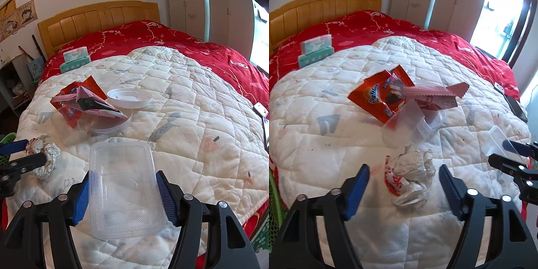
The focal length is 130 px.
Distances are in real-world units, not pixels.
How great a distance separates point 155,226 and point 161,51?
703 millimetres

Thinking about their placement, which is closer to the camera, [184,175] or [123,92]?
[184,175]

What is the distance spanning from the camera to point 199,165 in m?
0.16

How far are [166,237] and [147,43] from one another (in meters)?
1.10

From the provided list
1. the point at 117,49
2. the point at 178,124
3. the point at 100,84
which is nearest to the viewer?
the point at 178,124

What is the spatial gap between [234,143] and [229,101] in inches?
7.49

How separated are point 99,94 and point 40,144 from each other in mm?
146

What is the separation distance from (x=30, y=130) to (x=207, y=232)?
379 mm

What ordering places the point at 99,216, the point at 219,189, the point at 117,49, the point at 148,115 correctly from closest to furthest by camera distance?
the point at 99,216, the point at 219,189, the point at 148,115, the point at 117,49

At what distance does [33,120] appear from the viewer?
24.7cm

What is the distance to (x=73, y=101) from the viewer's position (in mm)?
142

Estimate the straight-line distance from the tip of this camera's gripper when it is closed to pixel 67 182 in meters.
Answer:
0.09

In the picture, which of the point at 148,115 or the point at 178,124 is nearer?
the point at 178,124

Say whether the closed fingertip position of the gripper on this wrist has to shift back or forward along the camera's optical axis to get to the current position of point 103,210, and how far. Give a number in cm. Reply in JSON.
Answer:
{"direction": "back", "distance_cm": 2.1}

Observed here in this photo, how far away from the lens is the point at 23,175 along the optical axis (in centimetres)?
15.8

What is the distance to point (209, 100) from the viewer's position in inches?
10.88

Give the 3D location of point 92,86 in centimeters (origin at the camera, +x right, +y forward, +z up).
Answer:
(-8.3, 23.1, 9.7)

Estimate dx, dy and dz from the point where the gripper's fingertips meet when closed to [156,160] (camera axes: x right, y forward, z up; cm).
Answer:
(4.0, 4.3, 0.8)

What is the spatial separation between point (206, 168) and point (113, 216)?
0.445 ft

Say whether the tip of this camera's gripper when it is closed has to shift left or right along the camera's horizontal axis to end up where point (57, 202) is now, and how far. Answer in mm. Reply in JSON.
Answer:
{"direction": "left", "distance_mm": 38}

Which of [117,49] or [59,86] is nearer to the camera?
[59,86]

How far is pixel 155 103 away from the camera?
0.27 m

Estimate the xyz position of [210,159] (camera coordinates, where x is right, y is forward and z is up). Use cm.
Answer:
(11.1, 15.9, -3.4)

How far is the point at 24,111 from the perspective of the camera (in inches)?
11.80

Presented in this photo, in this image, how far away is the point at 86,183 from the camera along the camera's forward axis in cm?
9.1

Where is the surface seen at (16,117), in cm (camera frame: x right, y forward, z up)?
(-164.2, 120.9, 26.4)

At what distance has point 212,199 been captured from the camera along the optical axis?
0.425 ft
